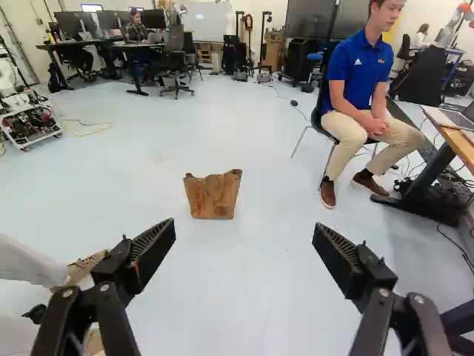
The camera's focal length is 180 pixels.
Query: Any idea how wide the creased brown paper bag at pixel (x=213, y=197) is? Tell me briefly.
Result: Best guess: 0.305 m.
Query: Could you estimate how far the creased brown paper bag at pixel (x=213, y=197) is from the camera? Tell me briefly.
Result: Estimated at 1.089 m.
